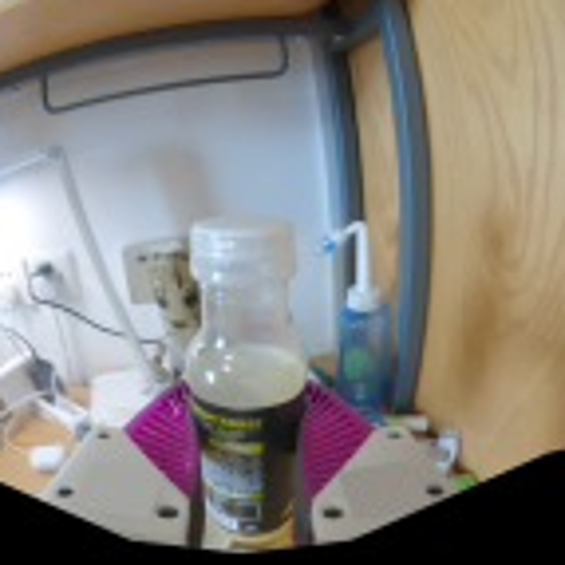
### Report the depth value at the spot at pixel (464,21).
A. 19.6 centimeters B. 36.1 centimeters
A.

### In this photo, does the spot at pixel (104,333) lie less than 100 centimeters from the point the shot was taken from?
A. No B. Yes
B.

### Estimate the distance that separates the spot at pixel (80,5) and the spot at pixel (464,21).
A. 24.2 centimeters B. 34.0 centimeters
B.

